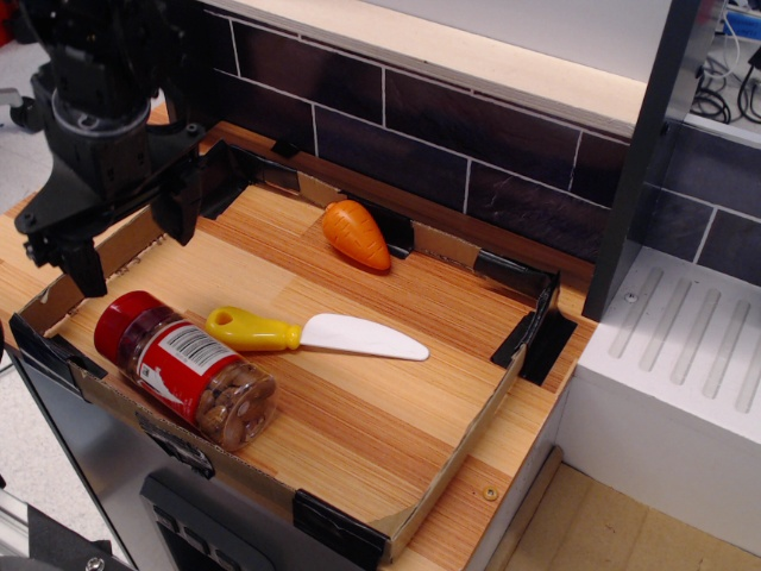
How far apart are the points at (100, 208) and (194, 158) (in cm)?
5.5
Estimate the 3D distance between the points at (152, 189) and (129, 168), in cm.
3.5
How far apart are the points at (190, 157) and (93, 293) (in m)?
0.086
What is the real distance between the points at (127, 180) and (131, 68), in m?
0.070
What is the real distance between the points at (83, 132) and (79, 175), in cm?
4.8
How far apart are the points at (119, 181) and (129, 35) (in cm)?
8.6
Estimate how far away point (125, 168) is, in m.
0.330
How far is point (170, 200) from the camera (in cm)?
38.6
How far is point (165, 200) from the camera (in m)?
0.390
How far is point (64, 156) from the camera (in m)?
0.340
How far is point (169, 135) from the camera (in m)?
0.365
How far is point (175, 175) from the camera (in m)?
0.374
